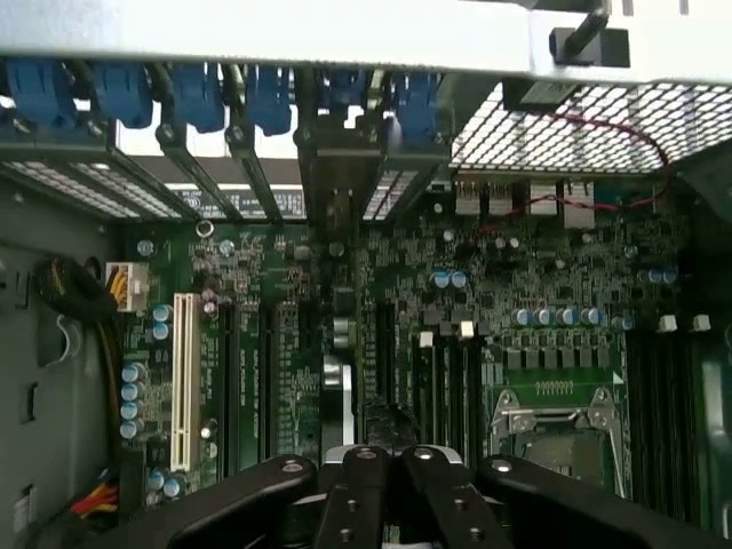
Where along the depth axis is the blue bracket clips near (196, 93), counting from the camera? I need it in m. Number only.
0.12
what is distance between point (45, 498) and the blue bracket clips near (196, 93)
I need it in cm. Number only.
17
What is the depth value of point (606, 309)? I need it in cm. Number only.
26
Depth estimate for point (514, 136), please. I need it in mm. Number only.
175
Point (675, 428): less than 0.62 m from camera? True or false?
True
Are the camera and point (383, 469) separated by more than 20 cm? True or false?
False
